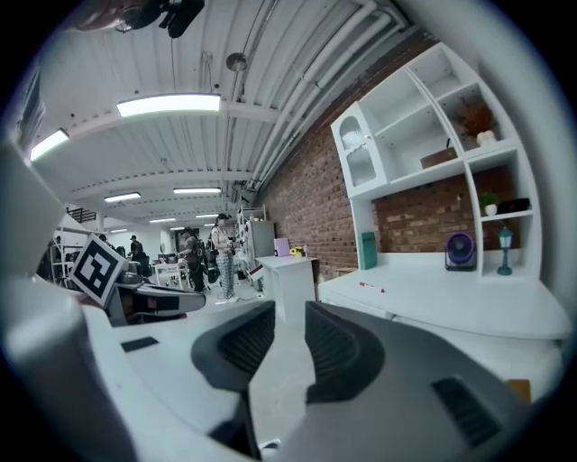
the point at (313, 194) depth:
175cm
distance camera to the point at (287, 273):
157cm
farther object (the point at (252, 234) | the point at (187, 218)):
The point at (187, 218)
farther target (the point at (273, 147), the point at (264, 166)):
The point at (264, 166)
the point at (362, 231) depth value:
91cm
